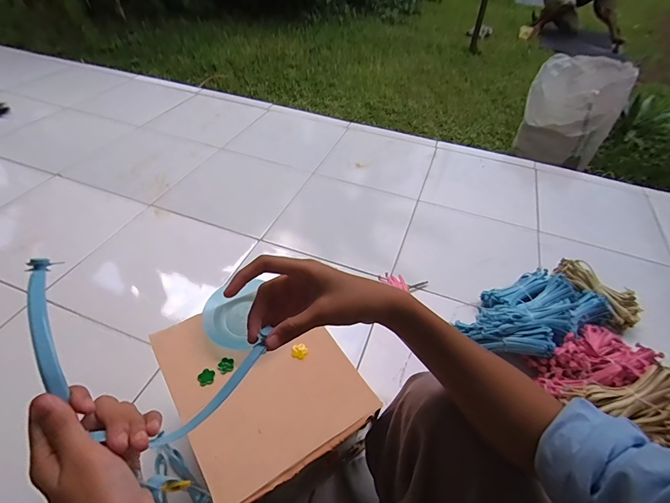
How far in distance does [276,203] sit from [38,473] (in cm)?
120.4

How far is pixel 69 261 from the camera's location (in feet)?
3.282

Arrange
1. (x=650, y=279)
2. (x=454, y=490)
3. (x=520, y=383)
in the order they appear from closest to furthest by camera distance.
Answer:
(x=520, y=383)
(x=454, y=490)
(x=650, y=279)

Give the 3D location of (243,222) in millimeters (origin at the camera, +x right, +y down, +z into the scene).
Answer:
(-349, -112, 1367)

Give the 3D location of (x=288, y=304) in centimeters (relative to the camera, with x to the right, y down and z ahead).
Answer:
(-4.4, 5.0, 33.4)

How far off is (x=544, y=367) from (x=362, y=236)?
5.002ft

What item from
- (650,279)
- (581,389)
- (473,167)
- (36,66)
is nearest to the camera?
(581,389)

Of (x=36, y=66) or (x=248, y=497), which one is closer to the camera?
(x=248, y=497)

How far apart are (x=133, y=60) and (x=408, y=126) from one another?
1797 mm

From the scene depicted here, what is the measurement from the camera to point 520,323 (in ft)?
2.567

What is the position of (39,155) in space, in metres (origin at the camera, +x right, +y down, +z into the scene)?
(-1.229, -0.400, 1.487)

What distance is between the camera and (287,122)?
5.310 feet

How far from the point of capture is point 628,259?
103.8cm

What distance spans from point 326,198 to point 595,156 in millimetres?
1357

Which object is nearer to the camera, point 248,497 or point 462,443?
point 462,443

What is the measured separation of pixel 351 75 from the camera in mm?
2459

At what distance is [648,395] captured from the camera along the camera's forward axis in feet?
1.954

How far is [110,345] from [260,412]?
0.594 meters

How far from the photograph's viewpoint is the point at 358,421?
47.2 centimetres

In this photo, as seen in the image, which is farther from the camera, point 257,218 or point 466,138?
point 466,138

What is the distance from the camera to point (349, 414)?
0.481 meters

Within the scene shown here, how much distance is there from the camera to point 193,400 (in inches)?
19.24

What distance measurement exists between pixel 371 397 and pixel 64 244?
99.7 cm
